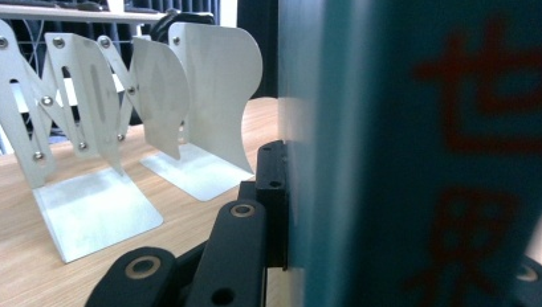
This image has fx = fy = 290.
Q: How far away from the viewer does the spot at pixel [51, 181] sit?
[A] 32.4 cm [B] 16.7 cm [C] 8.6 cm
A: A
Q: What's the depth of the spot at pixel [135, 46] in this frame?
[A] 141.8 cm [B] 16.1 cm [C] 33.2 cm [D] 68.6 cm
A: C
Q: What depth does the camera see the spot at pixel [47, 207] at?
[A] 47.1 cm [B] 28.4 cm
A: B
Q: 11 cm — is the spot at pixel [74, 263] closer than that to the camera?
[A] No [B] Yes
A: A
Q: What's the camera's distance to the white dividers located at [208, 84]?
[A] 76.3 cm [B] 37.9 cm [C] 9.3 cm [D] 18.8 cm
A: B
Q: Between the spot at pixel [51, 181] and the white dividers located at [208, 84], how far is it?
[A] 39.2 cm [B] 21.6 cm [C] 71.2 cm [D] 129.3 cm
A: B
